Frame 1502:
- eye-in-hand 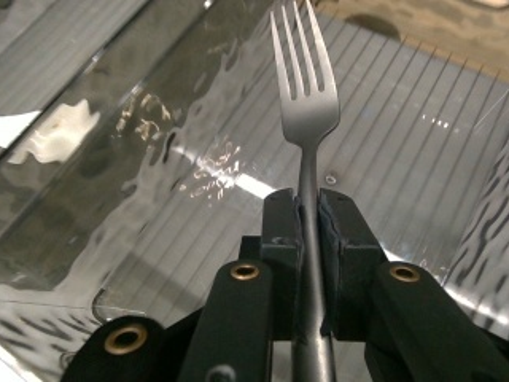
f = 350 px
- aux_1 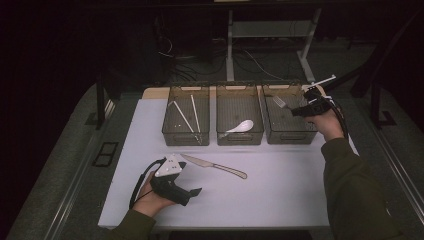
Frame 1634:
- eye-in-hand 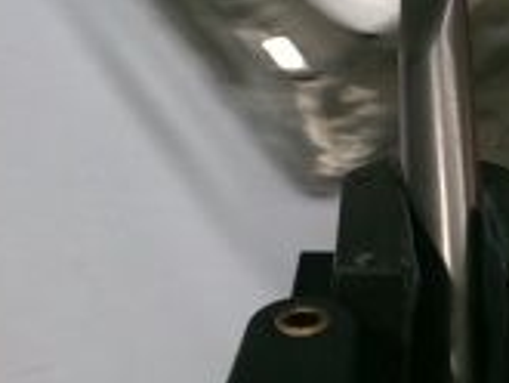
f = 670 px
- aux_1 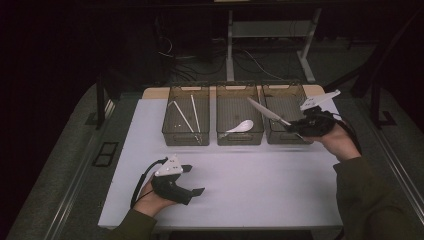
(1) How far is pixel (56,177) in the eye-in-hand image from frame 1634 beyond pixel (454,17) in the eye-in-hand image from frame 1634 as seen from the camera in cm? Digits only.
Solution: 16.2
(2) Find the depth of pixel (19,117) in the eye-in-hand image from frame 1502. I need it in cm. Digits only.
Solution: 23.4
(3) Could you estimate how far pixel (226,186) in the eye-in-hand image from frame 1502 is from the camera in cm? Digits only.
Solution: 20.0
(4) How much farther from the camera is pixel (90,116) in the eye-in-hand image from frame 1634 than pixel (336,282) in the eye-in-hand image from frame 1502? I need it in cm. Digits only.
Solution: 18.6
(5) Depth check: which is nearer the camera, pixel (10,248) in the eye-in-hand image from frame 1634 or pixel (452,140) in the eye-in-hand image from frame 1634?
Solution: pixel (452,140) in the eye-in-hand image from frame 1634
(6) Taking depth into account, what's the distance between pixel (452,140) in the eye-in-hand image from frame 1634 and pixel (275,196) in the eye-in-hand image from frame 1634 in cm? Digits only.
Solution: 15.2
